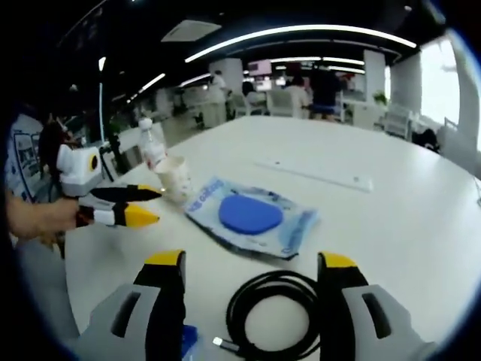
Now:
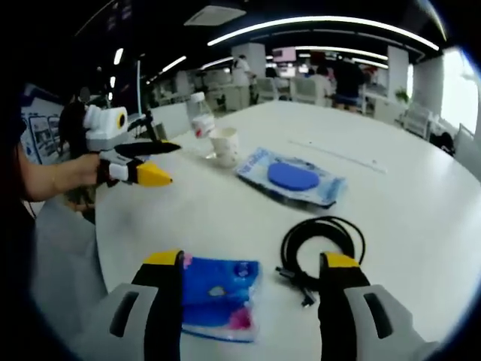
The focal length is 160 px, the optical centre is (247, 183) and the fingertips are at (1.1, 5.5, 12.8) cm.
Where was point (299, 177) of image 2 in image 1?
[257, 214]
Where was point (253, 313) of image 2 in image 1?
out of view
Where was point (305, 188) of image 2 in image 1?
[263, 230]
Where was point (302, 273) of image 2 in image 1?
[250, 345]
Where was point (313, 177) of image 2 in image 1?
[275, 212]
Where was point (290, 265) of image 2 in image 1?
[235, 334]
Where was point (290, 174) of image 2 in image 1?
[246, 212]
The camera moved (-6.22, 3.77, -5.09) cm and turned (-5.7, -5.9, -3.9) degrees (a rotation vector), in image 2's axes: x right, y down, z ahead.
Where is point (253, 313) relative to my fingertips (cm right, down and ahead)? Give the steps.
In image 1: out of view, so can't triangulate
Estimated depth ≈ 13.5 cm
Right of the camera ≈ 0.6 cm
Down from the camera ≈ 14.6 cm
Offset = (right, down, depth) - fingertips = (0.6, 14.6, 13.5) - (1.1, 5.5, 12.8) = (-0.5, 9.1, 0.7) cm
Is that point where the fingertips would close? no
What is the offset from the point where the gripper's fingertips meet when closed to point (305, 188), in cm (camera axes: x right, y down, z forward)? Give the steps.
In image 1: (263, 230)
Lens distortion: too large to triangulate
Estimated depth ≈ 27.0 cm
Right of the camera ≈ 10.2 cm
Down from the camera ≈ 0.9 cm
Offset = (right, down, depth) - fingertips = (10.2, 0.9, 27.0) - (1.1, 5.5, 12.8) = (9.1, -4.6, 14.2) cm
Is that point where the fingertips would close? no
